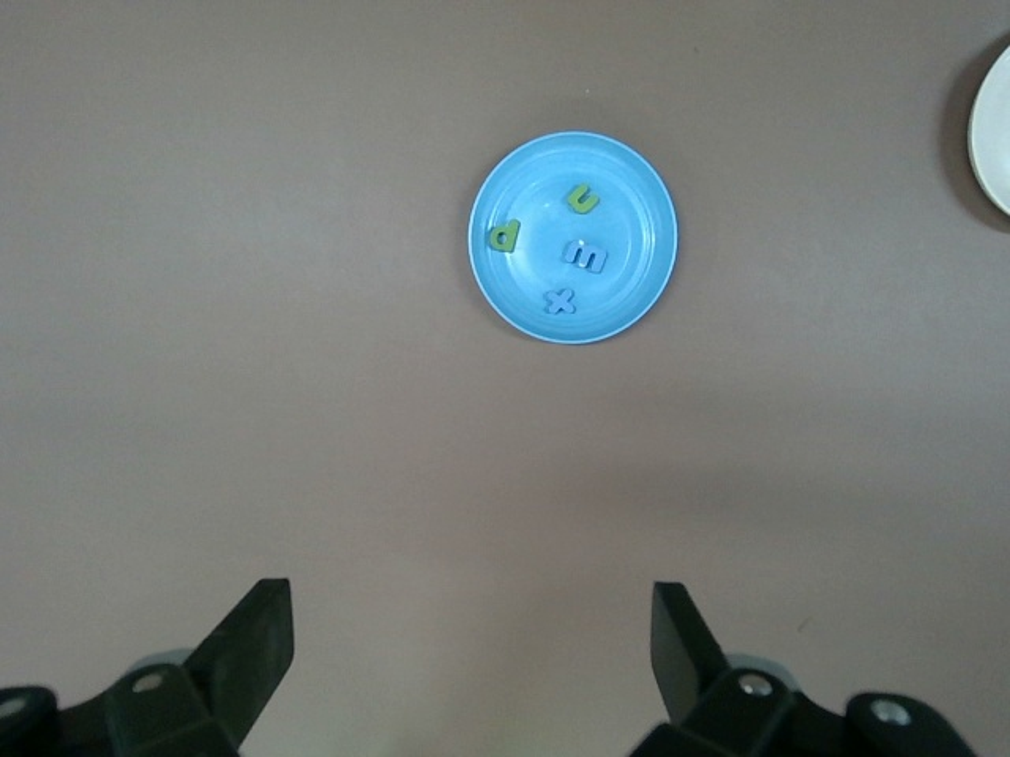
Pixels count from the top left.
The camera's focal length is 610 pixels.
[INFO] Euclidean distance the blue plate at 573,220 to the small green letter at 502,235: 7 cm.
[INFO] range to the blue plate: 60 cm.
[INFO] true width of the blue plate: 20 cm.
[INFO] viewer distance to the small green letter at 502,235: 60 cm.
